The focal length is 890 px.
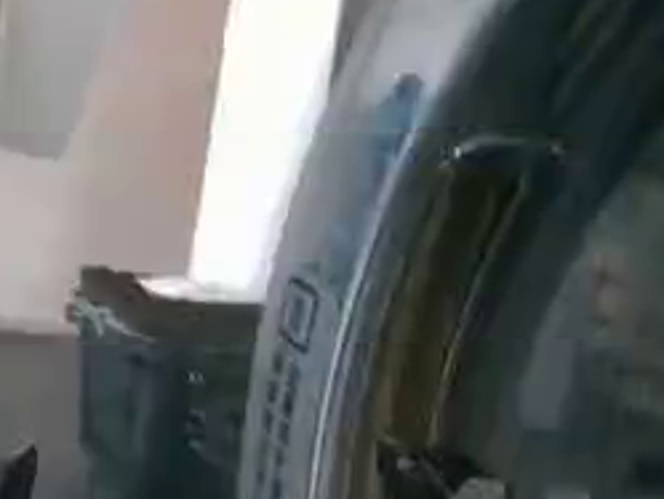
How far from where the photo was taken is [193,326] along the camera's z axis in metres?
1.468

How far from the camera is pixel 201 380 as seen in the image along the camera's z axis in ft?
4.758

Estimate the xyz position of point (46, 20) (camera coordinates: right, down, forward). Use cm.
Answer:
(-48.9, -39.4, 145.9)

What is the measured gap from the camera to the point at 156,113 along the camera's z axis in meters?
3.297

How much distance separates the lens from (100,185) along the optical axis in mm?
3241

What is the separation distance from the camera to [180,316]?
1.489 meters

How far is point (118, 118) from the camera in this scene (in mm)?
3241

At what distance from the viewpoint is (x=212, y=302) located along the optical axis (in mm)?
1545

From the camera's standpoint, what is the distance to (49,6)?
145.6cm

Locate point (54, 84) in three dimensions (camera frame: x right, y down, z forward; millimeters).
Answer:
(-492, -294, 1513)

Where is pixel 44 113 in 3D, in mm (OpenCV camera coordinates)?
(-513, -243, 1517)

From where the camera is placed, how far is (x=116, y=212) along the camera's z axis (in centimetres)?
327.7

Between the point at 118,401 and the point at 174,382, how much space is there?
0.561 ft
